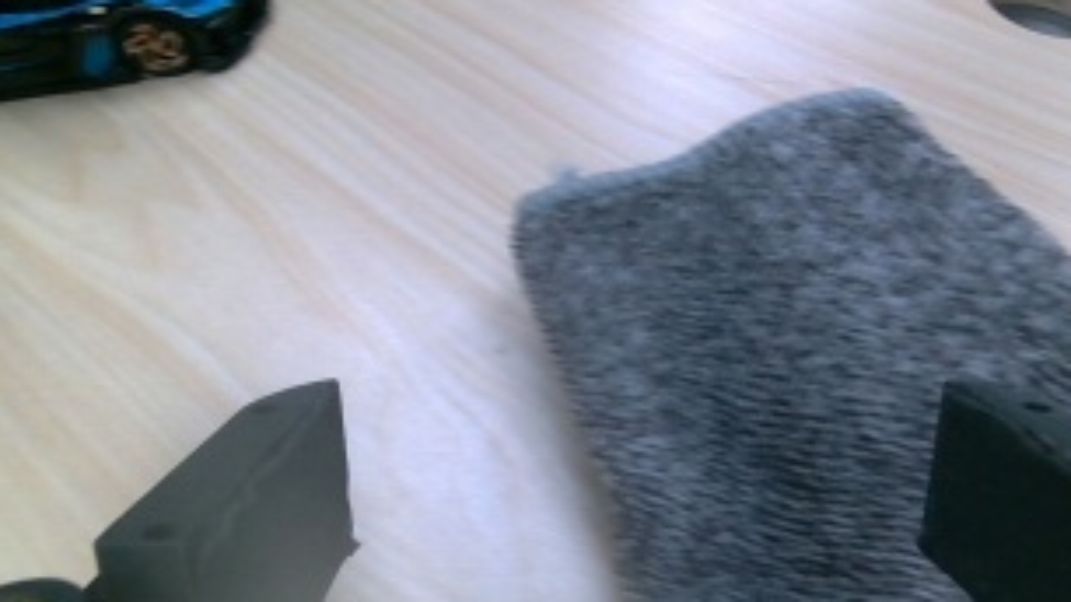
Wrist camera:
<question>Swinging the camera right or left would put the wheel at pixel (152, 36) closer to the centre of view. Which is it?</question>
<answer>left</answer>
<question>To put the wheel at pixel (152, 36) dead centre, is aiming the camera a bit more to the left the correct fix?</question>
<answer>yes</answer>
